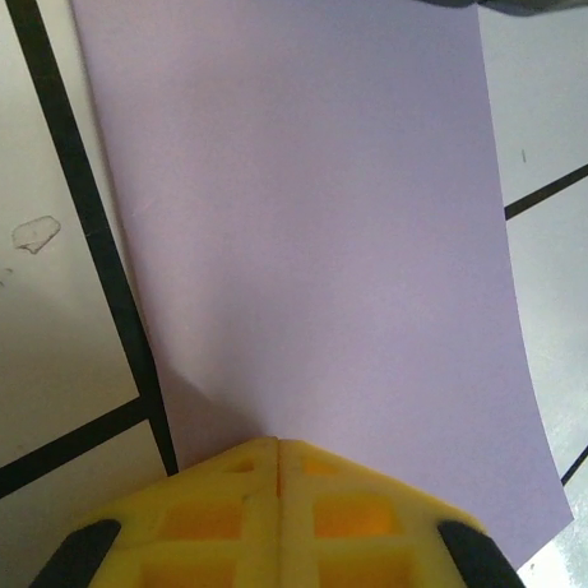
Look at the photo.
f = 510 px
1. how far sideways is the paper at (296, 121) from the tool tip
Right 0.5 cm
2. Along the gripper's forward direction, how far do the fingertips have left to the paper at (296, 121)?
2.6 cm
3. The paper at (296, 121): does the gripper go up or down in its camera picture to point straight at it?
Up
